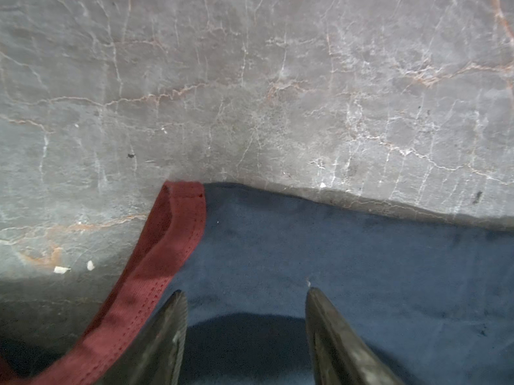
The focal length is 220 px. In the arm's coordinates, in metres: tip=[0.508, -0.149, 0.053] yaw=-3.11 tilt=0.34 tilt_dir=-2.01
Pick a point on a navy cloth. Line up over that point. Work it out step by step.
Navy cloth: pixel (446, 294)
Where the gripper would land: (235, 267)
Offset right in the image ≈ 0.147 m
Offset up in the image ≈ -0.032 m
Image right, in the arm's axes = (cos(yaw), sin(yaw)) = (cos(-3.11), sin(-3.11)) = (-1.000, -0.032)
Image up, in the arm's axes = (-sin(yaw), cos(yaw)) = (0.032, -1.000)
Move = offset right × image right + offset up × image up = 0.147 × (-1.000, -0.032) + (-0.032) × (0.032, -1.000) = (-0.148, 0.027) m
New position = tip + move = (0.508, -0.149) + (-0.148, 0.027) = (0.360, -0.122) m
Distance to move = √((-0.148)² + 0.027²) = 0.150 m
Lined up before moving (within 0.02 m)? 0.150 ≥ 0.02, so no
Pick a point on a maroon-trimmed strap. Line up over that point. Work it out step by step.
Maroon-trimmed strap: pixel (135, 308)
Where the gripper would land: (235, 267)
Offset right in the image ≈ -0.050 m
Offset up in the image ≈ -0.008 m
Image right, in the arm's axes = (cos(yaw), sin(yaw)) = (cos(-3.11), sin(-3.11)) = (-1.000, -0.032)
Image up, in the arm's axes = (-sin(yaw), cos(yaw)) = (0.032, -1.000)
Move = offset right × image right + offset up × image up = -0.050 × (-1.000, -0.032) + (-0.008) × (0.032, -1.000) = (0.050, 0.010) m
New position = tip + move = (0.508, -0.149) + (0.050, 0.010) = (0.558, -0.139) m
Distance to move = √(0.050² + 0.010²) = 0.051 m
Lined up before moving (within 0.02 m)? 0.051 ≥ 0.02, so no
